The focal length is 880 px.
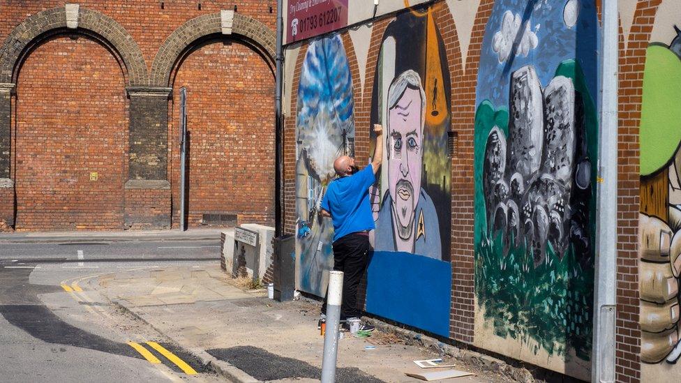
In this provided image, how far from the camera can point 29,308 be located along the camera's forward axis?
11.9 meters

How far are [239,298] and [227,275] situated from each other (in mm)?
2849

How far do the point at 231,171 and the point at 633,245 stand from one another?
22.9 meters

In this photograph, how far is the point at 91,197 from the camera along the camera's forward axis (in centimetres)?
2766

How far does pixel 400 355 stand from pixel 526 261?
1824mm

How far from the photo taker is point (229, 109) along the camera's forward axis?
28281 mm

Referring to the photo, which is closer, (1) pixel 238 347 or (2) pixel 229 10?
(1) pixel 238 347

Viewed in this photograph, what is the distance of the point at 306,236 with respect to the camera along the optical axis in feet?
38.4

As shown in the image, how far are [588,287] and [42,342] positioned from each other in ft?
18.8

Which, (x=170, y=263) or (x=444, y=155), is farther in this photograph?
(x=170, y=263)

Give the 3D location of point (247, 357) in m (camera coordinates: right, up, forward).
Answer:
(-0.89, -1.59, 8.43)

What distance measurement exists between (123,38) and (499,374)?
22.4 metres

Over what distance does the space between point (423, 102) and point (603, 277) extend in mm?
3368

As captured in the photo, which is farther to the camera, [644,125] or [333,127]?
[333,127]

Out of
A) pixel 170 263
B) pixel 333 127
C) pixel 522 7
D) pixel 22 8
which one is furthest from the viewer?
pixel 22 8

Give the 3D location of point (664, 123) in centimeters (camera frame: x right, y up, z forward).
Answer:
(219, 46, 597)

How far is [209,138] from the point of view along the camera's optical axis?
2823 cm

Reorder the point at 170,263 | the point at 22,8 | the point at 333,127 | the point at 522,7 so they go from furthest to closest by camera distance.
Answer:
the point at 22,8, the point at 170,263, the point at 333,127, the point at 522,7

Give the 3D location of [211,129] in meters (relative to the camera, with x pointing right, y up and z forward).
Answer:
(-4.12, 1.99, 28.23)

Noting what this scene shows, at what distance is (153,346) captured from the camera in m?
9.34

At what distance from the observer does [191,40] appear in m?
27.8

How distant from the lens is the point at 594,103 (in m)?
6.57

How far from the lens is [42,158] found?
27438mm
